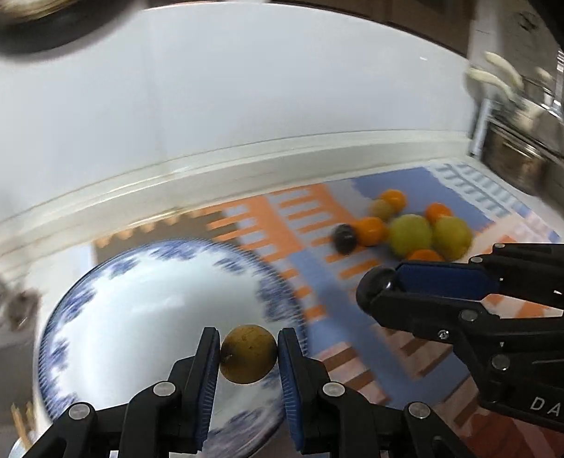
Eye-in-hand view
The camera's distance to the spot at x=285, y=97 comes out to 0.343 m.
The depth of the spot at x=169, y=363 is 0.179 m.
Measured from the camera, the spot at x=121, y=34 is 0.202 m away.
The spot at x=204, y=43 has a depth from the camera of 0.254 m.
